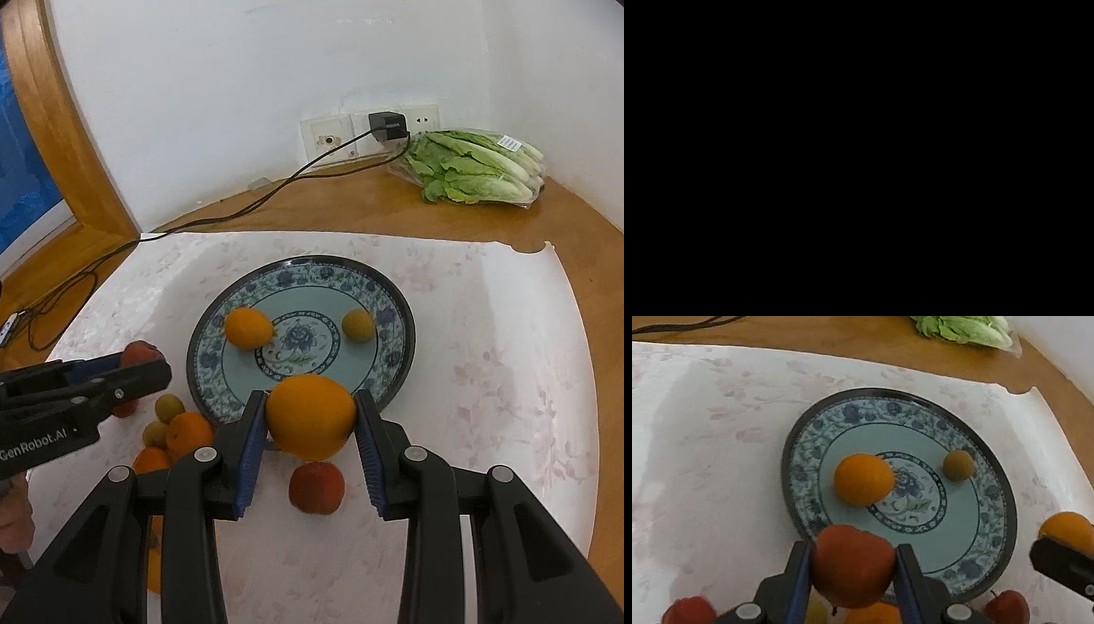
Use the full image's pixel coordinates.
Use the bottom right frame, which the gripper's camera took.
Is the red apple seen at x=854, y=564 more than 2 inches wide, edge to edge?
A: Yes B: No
B
